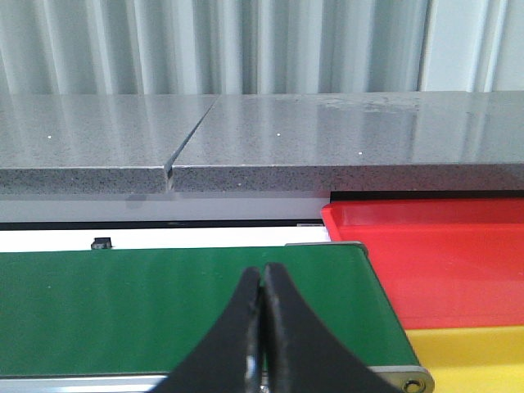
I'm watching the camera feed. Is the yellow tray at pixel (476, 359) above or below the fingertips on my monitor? In the picture, the yellow tray at pixel (476, 359) is below the fingertips.
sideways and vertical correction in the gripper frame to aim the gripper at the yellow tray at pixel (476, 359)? The alignment correction needed for the yellow tray at pixel (476, 359) in gripper coordinates is 171 millimetres right and 172 millimetres down.
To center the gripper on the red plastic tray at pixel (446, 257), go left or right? I'd say right.
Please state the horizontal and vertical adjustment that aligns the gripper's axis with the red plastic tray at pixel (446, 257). It's 220 millimetres right and 175 millimetres down in the gripper's frame.
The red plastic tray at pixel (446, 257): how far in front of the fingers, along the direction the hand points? 319 millimetres ahead.
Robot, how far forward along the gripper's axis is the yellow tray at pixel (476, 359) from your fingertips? About 155 millimetres, forward only.
